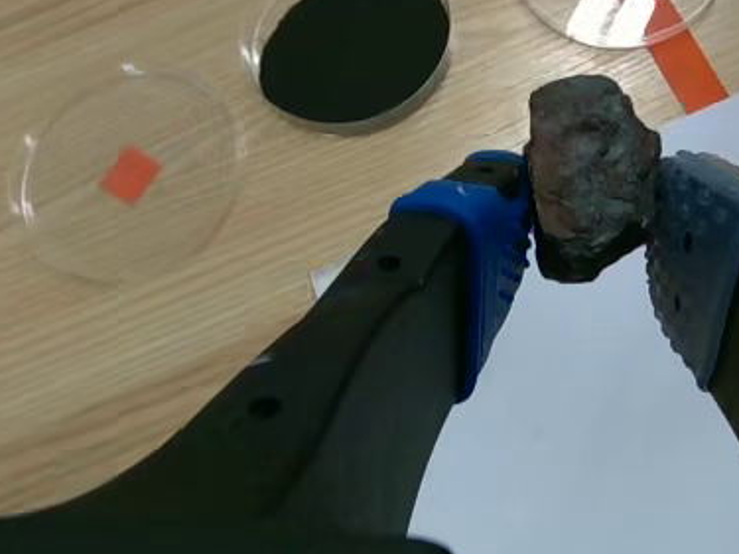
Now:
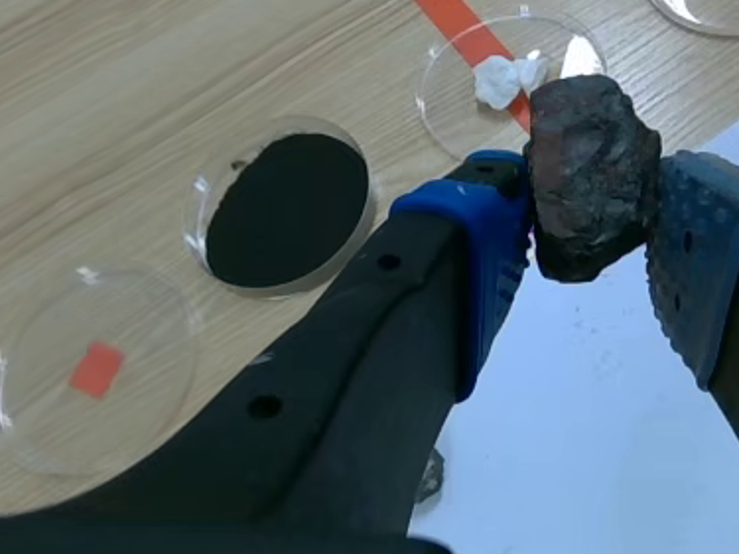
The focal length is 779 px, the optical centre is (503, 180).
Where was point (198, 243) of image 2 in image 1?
[252, 60]
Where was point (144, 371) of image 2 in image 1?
[181, 187]
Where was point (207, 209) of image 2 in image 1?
[265, 27]
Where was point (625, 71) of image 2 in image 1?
out of view
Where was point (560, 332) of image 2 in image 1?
hidden
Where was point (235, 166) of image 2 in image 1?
out of view
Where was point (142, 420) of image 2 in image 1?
[175, 238]
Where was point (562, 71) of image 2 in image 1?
out of view
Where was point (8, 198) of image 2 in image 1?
out of view
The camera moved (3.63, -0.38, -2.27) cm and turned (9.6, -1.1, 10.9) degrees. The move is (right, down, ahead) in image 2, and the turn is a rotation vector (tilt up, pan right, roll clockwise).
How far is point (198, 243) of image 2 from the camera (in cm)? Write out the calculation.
Same point in image 1: (252, 60)
Lens distortion: small
Corrected for the turn = (252, 60) rotated by (-9.6, 1.1, -10.9) degrees = (264, 238)
Disparity in x = 264 − 198 = 66 px
Pixels from centre = 264 − 503 = -239 px
Depth = (focal length × move right − pixels from centre × move ahead) / disparity = (779 × 3.63 − (-239) × (-2.27)) / 66 = (2827.77 − 542.53) / 66 = 2285.24 / 66 = 34.6 cm
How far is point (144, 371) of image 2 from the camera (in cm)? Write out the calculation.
Same point in image 1: (181, 187)
Lens distortion: small
Corrected for the turn = (181, 187) rotated by (-9.6, 1.1, -10.9) degrees = (211, 378)
Disparity in x = 211 − 144 = 67 px
Pixels from centre = 211 − 503 = -292 px
Depth = (focal length × move right − pixels from centre × move ahead) / disparity = (779 × 3.63 − (-292) × (-2.27)) / 67 = (2827.77 − 662.84) / 67 = 2164.93 / 67 = 32.3 cm
